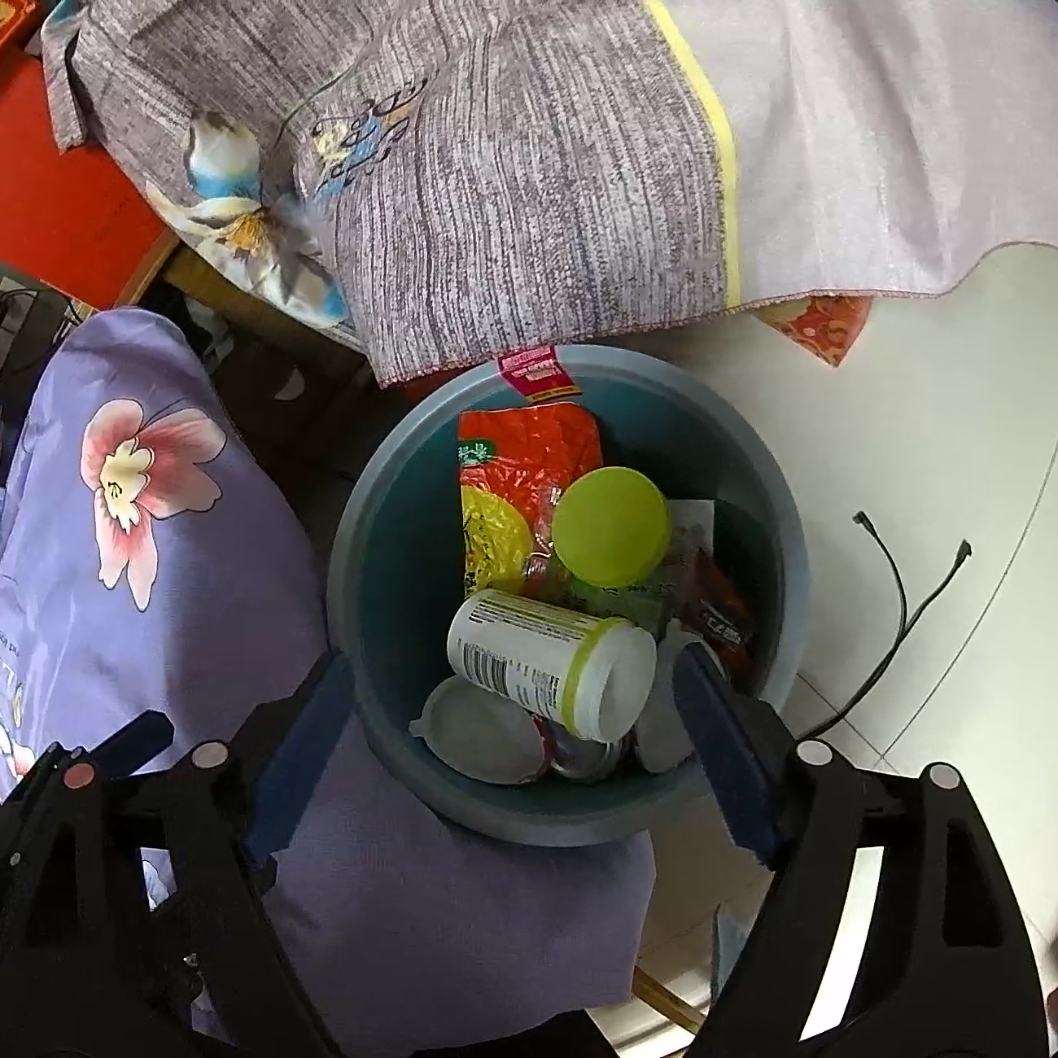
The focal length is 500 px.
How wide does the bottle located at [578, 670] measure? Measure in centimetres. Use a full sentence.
To grasp the bottle located at [578, 670], the gripper must open about 4.7 cm.
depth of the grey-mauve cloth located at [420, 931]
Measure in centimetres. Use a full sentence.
Relative to the camera, the grey-mauve cloth located at [420, 931] sits at a depth of 13.6 cm.
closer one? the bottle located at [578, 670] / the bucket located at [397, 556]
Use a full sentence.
Looking at the bottle located at [578, 670] and the bucket located at [397, 556], what sits nearer the lens is the bottle.
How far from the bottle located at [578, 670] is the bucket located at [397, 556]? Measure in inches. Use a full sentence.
The distance of the bucket located at [397, 556] from the bottle located at [578, 670] is about 5.5 in.
